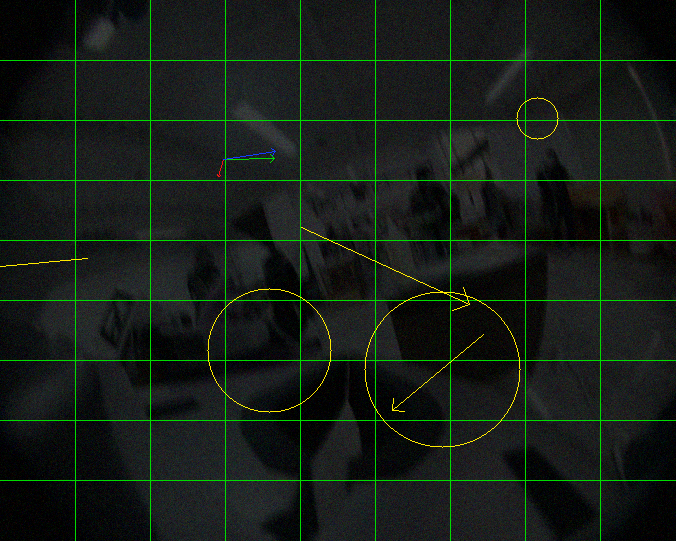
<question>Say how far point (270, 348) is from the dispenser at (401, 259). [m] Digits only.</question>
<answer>0.609</answer>
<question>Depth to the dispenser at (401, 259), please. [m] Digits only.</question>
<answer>0.645</answer>
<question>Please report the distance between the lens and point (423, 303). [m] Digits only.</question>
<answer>0.604</answer>
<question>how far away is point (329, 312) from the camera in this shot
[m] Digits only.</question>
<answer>2.877</answer>
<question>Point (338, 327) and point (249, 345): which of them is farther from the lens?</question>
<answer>point (338, 327)</answer>
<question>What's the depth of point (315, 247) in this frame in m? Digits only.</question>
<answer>3.569</answer>
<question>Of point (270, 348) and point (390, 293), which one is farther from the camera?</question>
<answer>point (390, 293)</answer>
